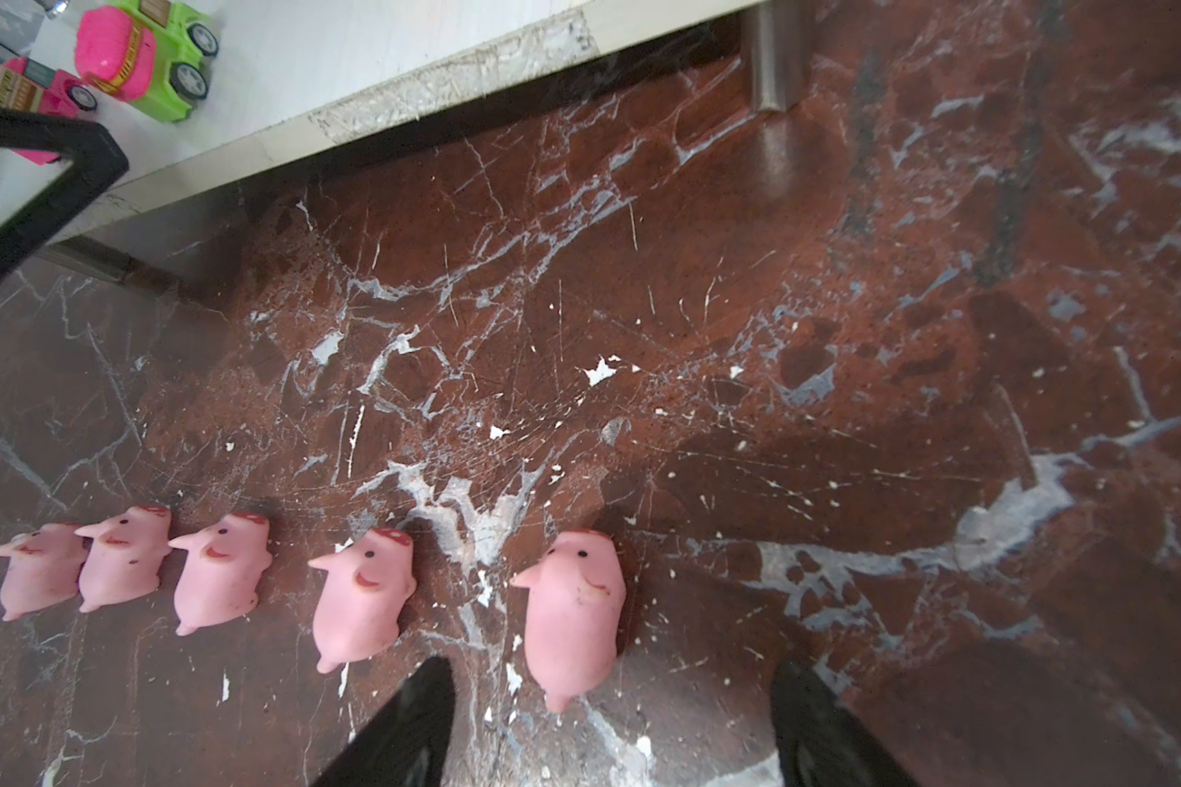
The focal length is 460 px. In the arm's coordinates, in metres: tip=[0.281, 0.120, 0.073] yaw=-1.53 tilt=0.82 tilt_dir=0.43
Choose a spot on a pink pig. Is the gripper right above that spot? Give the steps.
Pink pig: pixel (575, 580)
Spot straight below the gripper: (676, 631)
Gap right in the image ≈ -0.024 m
Gap up in the image ≈ 0.016 m
Image right, in the arm's axes = (cos(yaw), sin(yaw)) = (cos(-1.53), sin(-1.53)) = (0.041, -0.999)
Image up, in the arm's axes = (-sin(yaw), cos(yaw)) = (0.999, 0.041)
Move = gap right * image right + gap up * image up = -0.024 * (0.041, -0.999) + 0.016 * (0.999, 0.041) = (0.015, 0.025) m
Goal = tip + move = (0.281, 0.120) + (0.015, 0.025) = (0.296, 0.145) m
Length of the move = sqrt(0.015^2 + 0.025^2) = 0.029 m
Lined up (within 0.02 m)? 0.029 >= 0.02, so no
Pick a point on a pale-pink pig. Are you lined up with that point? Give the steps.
Pale-pink pig: pixel (228, 560)
Spot straight below the gripper: (676, 631)
Gap right in the image ≈ -0.194 m
Gap up in the image ≈ 0.022 m
Image right, in the arm's axes = (cos(yaw), sin(yaw)) = (cos(-1.53), sin(-1.53)) = (0.041, -0.999)
Image up, in the arm's axes = (-sin(yaw), cos(yaw)) = (0.999, 0.041)
Move = gap right * image right + gap up * image up = -0.194 * (0.041, -0.999) + 0.022 * (0.999, 0.041) = (0.014, 0.195) m
Goal = tip + move = (0.281, 0.120) + (0.014, 0.195) = (0.295, 0.315) m
Length of the move = sqrt(0.014^2 + 0.195^2) = 0.196 m
Lined up (within 0.02 m)? 0.196 >= 0.02, so no
